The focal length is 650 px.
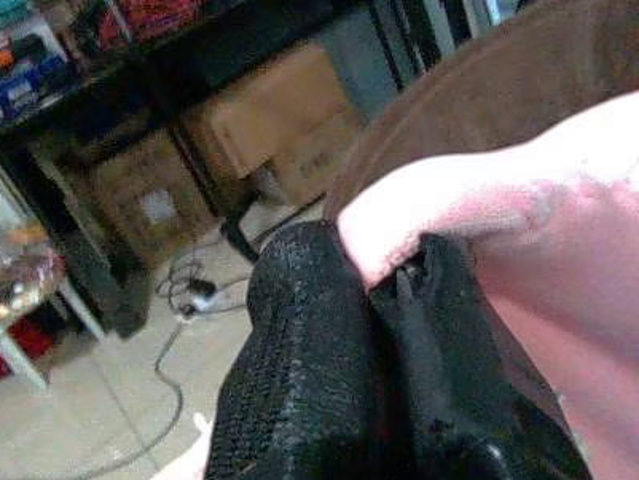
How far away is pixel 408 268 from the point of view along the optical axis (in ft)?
0.25

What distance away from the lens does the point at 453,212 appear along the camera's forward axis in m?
0.08

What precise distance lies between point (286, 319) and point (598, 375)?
0.217 ft

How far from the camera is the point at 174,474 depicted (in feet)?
0.37

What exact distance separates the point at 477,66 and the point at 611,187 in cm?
59.2

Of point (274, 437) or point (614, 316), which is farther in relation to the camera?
point (614, 316)

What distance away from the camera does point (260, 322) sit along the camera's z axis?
0.07m

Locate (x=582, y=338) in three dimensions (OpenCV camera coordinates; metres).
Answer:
(0.043, 0.016, 0.108)

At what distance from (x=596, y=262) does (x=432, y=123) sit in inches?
23.05

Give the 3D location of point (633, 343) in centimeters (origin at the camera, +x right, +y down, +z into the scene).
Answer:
(5.3, 1.7, 11.0)

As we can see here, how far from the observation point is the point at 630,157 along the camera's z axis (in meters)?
0.11

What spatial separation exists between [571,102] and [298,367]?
613 mm

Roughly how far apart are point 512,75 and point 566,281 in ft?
1.91

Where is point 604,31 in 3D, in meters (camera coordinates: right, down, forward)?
(0.262, -0.192, 0.585)

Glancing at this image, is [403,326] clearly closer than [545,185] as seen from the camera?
Yes

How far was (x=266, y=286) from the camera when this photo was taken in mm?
76

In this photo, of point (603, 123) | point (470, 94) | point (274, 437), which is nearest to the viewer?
point (274, 437)

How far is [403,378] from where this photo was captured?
6.7cm

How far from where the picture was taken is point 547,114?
0.62 metres

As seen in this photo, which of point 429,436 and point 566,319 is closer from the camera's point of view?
point 429,436

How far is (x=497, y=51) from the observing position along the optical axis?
0.65 m

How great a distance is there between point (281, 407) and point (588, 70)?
61.6cm

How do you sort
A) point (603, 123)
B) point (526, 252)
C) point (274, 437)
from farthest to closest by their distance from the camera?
point (603, 123) → point (526, 252) → point (274, 437)
